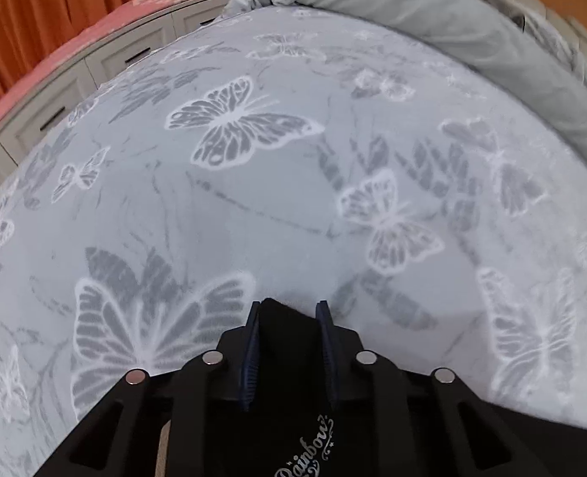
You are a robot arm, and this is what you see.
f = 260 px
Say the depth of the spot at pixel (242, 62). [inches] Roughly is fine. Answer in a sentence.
From the lens, the spot at pixel (242, 62) is about 10 in away.
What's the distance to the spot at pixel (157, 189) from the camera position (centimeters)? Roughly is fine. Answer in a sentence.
The range from the camera to the spot at pixel (157, 189) is 17 cm.
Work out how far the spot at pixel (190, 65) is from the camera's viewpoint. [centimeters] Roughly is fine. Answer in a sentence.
In this image, the depth of the spot at pixel (190, 65) is roughly 27 cm.
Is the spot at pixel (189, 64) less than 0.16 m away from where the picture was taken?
no
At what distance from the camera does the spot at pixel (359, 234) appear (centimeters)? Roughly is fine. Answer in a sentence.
The camera sees the spot at pixel (359, 234) at a depth of 16 cm.
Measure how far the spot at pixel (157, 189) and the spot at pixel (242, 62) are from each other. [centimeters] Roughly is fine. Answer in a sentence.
Measured point to point, the spot at pixel (157, 189) and the spot at pixel (242, 62) are 21 cm apart.
